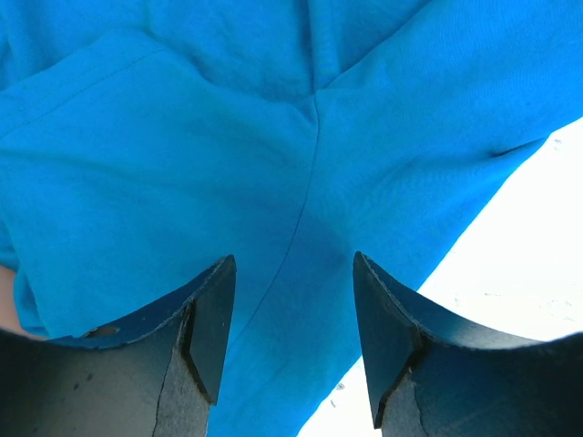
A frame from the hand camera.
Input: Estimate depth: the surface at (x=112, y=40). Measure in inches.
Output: 6.6
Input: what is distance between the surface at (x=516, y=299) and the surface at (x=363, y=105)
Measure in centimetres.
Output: 12.1
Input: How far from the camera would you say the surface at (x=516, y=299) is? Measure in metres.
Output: 0.174
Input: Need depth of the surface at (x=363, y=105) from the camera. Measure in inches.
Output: 5.9
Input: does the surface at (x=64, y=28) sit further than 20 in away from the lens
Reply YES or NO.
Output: NO.
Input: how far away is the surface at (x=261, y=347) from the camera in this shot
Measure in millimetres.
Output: 187
